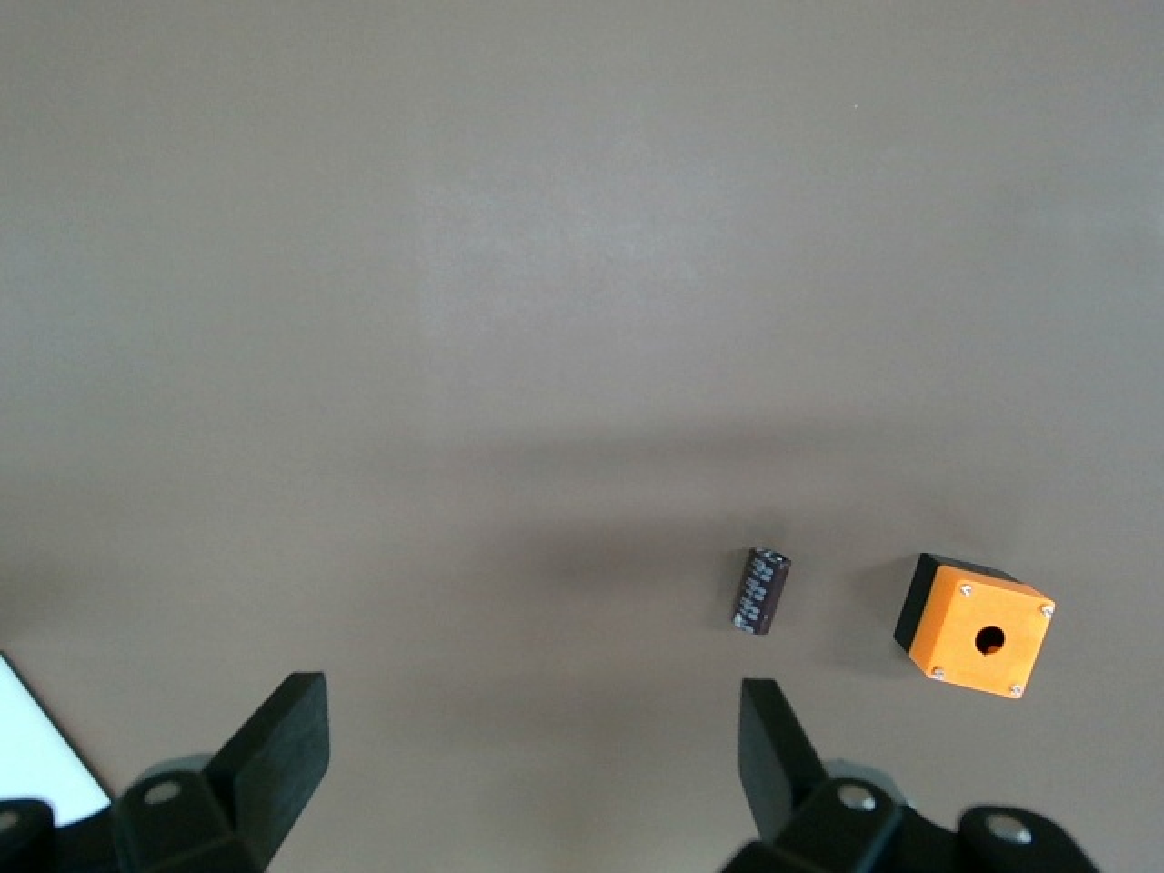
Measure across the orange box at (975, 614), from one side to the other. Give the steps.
True size ~ 8.5 cm
Opposite edges: (955, 684), (989, 571)
Size in pixels = sqrt((989 - 955)**2 + (684 - 571)**2) = 118 px
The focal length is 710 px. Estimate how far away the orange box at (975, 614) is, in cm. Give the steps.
Depth = focal length * true size / size in pixels = 710 * 8.5 / 118 = 51.1 cm
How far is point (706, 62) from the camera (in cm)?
49.8
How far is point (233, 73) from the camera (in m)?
0.513
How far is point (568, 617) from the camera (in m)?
0.572
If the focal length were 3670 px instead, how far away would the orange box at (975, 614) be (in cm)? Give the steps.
Depth = focal length * true size / size in pixels = 3670 * 8.5 / 118 = 264.4 cm
